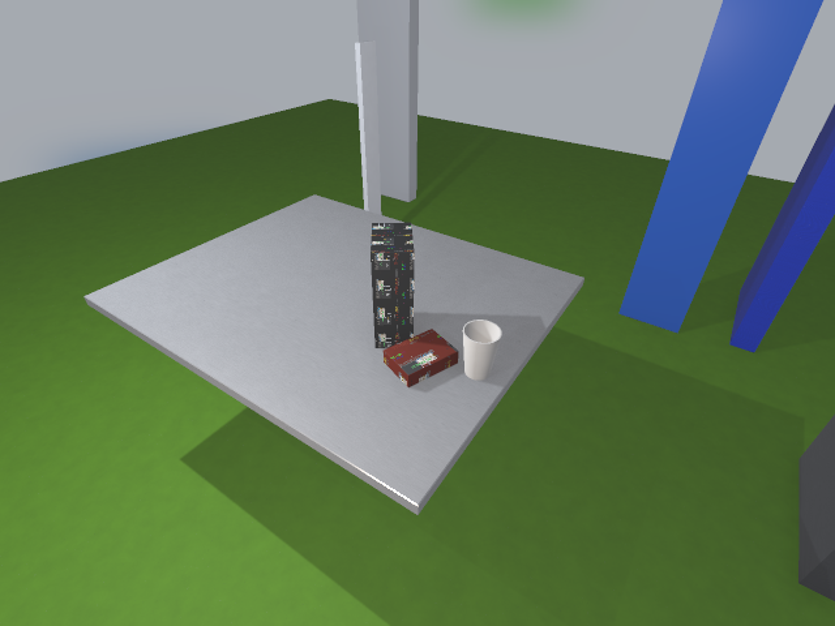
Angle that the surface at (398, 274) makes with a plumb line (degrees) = 0
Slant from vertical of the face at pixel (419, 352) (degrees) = 90
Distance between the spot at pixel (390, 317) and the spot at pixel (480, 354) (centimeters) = 22.2
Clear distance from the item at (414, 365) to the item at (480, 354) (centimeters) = 1.7
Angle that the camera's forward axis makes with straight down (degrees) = 54
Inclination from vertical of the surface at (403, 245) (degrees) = 89
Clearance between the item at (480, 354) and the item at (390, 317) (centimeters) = 12.4
